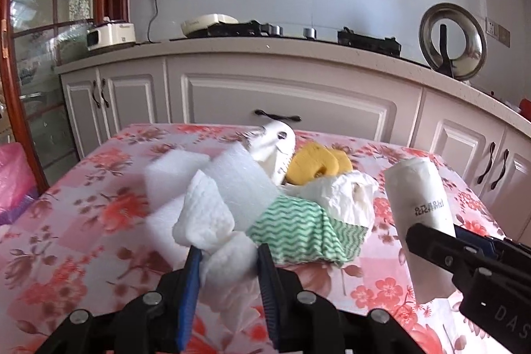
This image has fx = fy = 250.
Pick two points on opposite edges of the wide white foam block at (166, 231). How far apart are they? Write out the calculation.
True span ≈ 5.2 cm
Endpoints: (164, 205), (169, 265)
Span in pixels = √((169 - 164)² + (265 - 205)²) = 60 px
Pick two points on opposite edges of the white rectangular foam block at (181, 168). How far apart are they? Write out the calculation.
True span ≈ 7.6 cm
Endpoints: (146, 191), (205, 154)
Span in pixels = √((205 - 146)² + (191 - 154)²) = 70 px
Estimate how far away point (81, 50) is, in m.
1.161
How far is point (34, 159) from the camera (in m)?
1.062
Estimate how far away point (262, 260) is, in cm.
10.6
